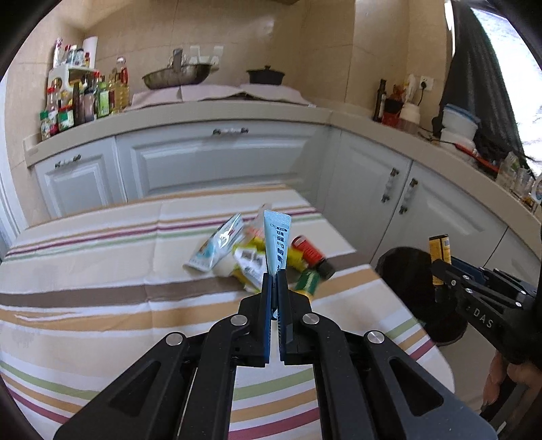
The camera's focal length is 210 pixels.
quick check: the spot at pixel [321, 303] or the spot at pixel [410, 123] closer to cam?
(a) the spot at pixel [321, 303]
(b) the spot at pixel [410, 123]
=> a
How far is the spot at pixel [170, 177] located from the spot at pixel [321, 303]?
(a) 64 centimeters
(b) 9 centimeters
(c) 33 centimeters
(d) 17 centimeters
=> a
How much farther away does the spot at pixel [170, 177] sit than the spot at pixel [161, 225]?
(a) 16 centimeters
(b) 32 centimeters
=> b
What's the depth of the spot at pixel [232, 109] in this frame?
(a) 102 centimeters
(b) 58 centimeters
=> b
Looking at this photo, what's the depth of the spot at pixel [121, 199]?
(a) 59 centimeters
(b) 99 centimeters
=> a
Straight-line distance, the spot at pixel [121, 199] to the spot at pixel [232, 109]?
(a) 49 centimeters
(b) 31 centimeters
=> a
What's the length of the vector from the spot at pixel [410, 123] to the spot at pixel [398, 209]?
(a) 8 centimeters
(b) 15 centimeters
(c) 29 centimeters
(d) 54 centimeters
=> d
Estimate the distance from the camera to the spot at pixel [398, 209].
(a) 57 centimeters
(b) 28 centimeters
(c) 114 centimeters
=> a
